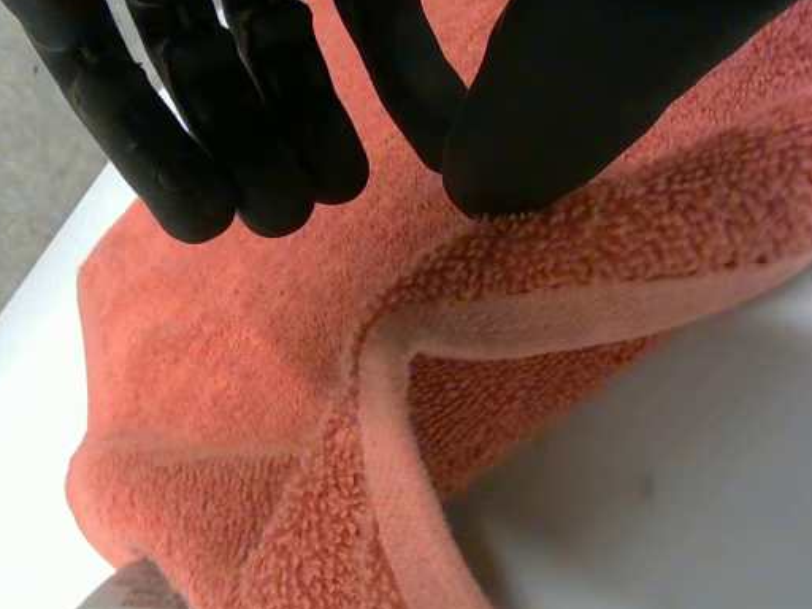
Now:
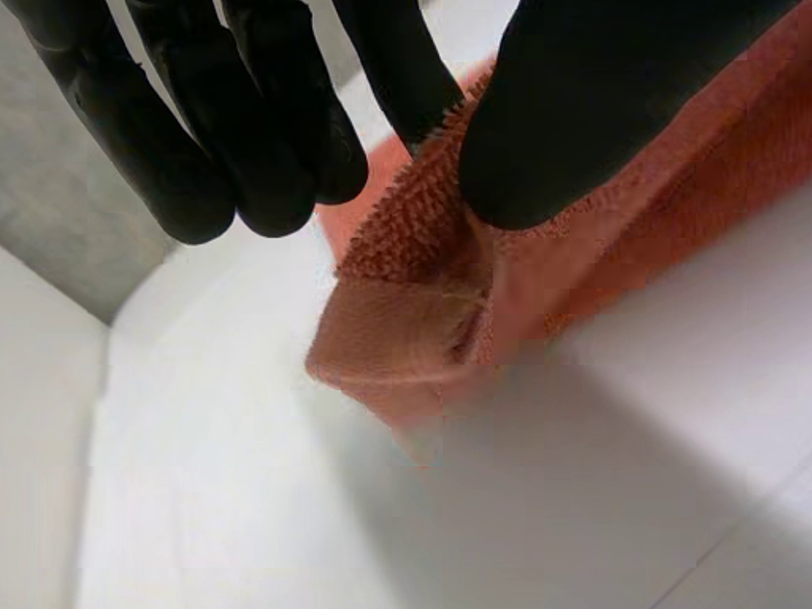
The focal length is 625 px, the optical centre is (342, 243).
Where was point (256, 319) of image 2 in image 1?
[27, 419]
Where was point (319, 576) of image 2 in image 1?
out of view
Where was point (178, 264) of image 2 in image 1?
out of view
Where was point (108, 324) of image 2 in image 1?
out of view
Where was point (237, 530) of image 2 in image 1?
out of view
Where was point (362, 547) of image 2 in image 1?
out of view
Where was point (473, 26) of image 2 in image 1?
hidden
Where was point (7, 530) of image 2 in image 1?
out of view
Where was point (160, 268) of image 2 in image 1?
out of view
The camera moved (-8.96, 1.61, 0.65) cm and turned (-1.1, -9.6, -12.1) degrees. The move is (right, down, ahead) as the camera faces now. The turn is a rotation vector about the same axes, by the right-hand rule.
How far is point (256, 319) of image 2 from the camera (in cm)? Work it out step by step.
Same point in image 1: (27, 419)
Lens distortion: small
Corrected for the turn = (27, 419) rotated by (1.1, 9.6, 12.1) degrees = (124, 340)
Disparity in x = 124 − 256 = -132 px
Pixels from centre = 124 − 342 = -218 px
Depth = (focal length × move right − pixels from centre × move ahead) / disparity = (625 × (-8.96) − (-218) × 0.65) / (-132) = (-5600 − (-141.7)) / (-132) = -5458.3 / (-132) = 41.4 cm
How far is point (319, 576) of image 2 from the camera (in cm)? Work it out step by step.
Same point in image 1: out of view, so can't triangulate
Depth by eye ≈ 22.2 cm
